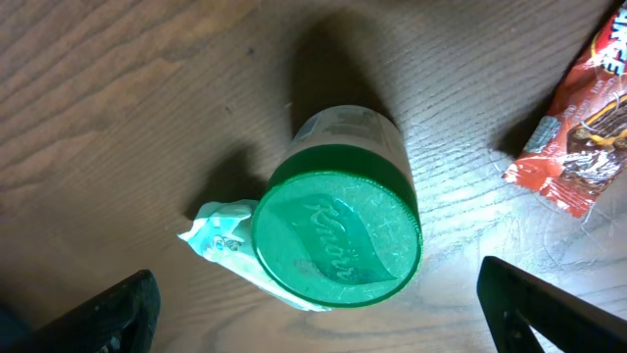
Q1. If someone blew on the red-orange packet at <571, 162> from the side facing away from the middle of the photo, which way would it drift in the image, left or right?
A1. Left.

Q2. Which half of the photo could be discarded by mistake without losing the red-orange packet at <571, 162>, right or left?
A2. Left.

